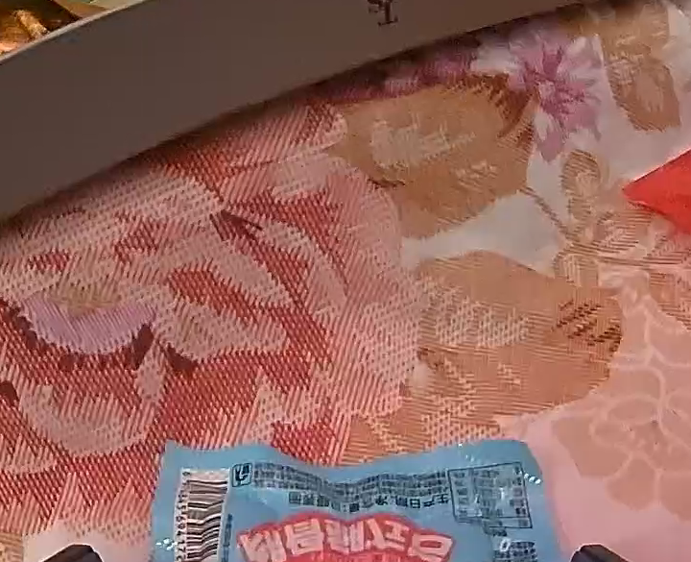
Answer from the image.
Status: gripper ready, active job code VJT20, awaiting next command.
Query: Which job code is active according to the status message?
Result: VJT20
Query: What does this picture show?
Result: A blue packet with printed text lies on a flowery woven-looking cloth, with the curved edge of a grey object across the top left and a bit of something red at the right.
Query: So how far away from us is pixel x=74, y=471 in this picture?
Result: 16.5 cm
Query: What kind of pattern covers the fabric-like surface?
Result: Flowers and leaves
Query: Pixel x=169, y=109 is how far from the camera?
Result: 15.7 cm
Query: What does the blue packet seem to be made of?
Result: It seems to be made of thin, shiny plastic film.
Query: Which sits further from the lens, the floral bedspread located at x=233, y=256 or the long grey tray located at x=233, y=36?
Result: The floral bedspread
